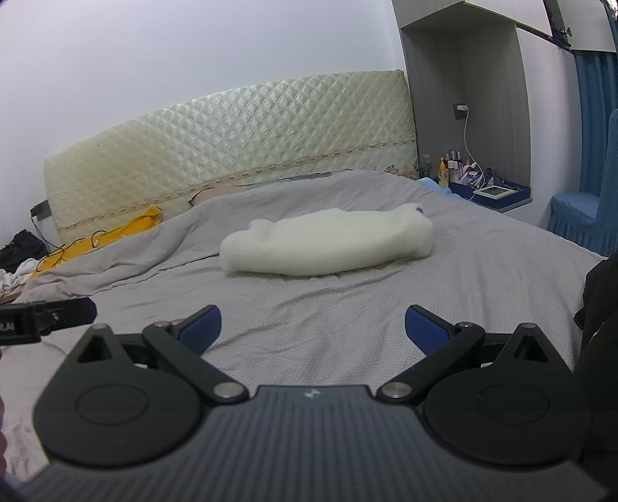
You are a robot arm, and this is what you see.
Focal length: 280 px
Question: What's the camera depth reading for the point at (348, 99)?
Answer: about 109.4 centimetres

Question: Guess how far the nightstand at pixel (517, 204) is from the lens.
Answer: about 98.5 centimetres

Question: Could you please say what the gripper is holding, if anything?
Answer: Nothing; it's empty

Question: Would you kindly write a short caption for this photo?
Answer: A bedroom seen from above a robot gripper

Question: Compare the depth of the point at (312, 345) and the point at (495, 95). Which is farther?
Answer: the point at (495, 95)

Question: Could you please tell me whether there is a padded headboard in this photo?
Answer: Yes, there is a cream quilted headboard against the wall.

